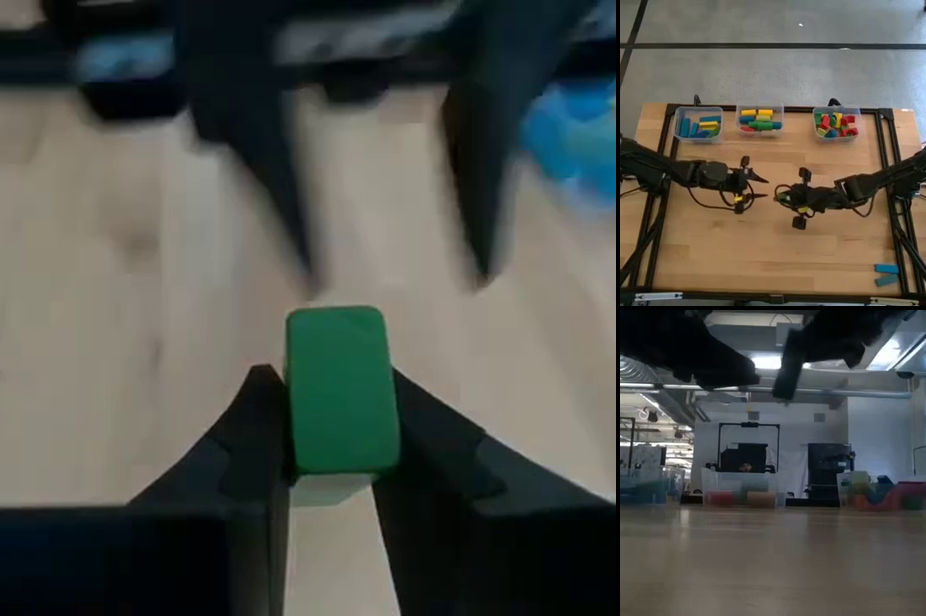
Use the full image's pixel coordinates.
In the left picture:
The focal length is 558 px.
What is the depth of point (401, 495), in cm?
8.1
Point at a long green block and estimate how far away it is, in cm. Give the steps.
Location: (339, 385)
Endpoints: (289, 408), (397, 402)
Span in pixels = √((397 - 289)² + (408 - 402)²) = 108 px
True span ≈ 1.5 cm
Distance from the camera = focal length · true span / span in pixels = 558 · 1.5 / 108 = 7.8 cm
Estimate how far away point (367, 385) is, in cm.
7.9
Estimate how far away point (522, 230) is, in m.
0.40
